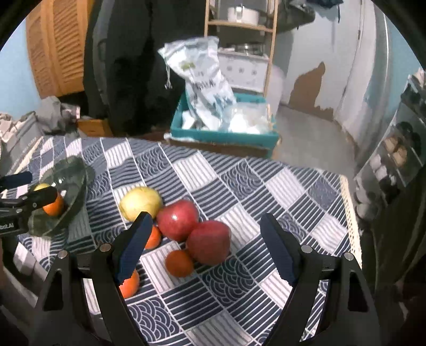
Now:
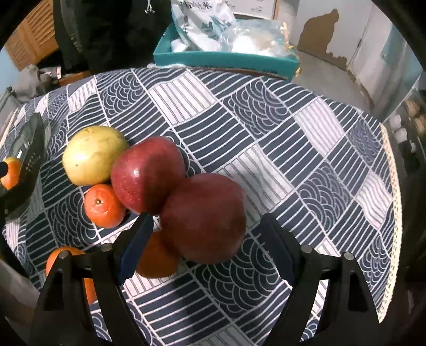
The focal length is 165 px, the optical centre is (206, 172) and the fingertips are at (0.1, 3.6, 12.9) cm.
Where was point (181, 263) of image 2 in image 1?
[193, 271]
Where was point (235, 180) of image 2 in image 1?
[226, 224]
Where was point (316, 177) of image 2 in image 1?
[279, 222]
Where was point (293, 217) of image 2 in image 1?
[262, 246]
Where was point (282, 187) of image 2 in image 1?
[255, 229]
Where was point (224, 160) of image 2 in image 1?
[219, 213]
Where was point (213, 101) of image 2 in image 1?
[214, 176]
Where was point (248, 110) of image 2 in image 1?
[235, 182]
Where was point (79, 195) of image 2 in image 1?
[123, 227]
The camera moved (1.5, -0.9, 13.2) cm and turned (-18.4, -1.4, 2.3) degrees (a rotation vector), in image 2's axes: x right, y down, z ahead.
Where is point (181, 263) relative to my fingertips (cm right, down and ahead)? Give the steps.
Same point in image 1: (193, 271)
Lens distortion: too large to triangulate
Estimated depth ≈ 14.5 cm
Right of the camera ≈ -2.5 cm
Down from the camera ≈ 9.2 cm
Offset = (right, down, depth) − fingertips = (-2.5, 9.2, 14.5) − (0.1, 3.6, 12.9) = (-2.6, 5.6, 1.6) cm
Between the fingers? no
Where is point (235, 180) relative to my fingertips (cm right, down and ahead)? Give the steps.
Same point in image 1: (226, 224)
Lens distortion: too large to triangulate
Estimated depth ≈ 17.7 cm
Right of the camera = (x − centre x) × depth / focal length = (235 − 206) × 17.7 / 165 = 3.1 cm
Down from the camera = (y − centre y) × depth / focal length = (180 − 172) × 17.7 / 165 = 0.9 cm
Offset = (right, down, depth) − fingertips = (3.1, 0.9, 17.7) − (0.1, 3.6, 12.9) = (3.0, -2.7, 4.8) cm
Between the fingers? no
